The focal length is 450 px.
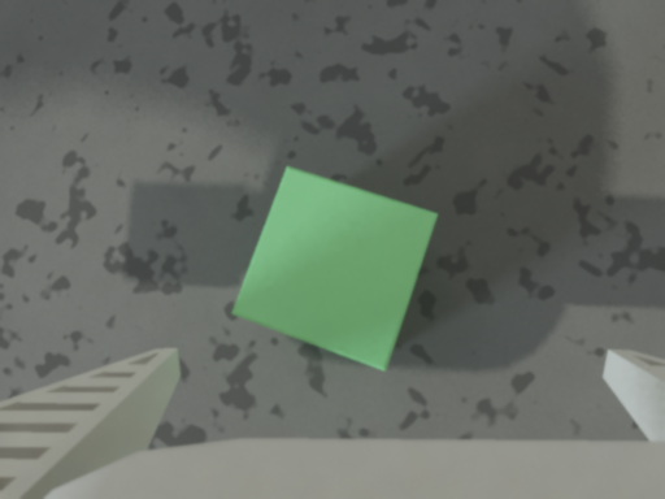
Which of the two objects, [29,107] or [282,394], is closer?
[282,394]

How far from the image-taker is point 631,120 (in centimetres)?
12.2

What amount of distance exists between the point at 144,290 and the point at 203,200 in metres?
0.03

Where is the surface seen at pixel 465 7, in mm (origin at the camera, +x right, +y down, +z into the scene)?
(39, -71, 132)

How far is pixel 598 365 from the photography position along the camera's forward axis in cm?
11.4

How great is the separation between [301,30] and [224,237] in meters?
0.07

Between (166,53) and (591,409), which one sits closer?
(591,409)

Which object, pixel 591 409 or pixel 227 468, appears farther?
pixel 591 409

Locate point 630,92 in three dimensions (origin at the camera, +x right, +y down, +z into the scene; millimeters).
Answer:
(81, -43, 123)

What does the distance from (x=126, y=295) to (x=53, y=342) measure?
0.080ft

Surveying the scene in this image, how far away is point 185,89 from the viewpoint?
0.446ft

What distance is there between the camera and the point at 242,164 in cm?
13.1

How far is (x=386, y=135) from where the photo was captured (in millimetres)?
128

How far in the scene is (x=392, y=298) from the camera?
0.09m

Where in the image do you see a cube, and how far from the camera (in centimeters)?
[335, 267], 9.1 centimeters

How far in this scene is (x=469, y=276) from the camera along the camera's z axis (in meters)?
0.12

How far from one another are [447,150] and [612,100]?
1.83 inches

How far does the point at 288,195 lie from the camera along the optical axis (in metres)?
0.09
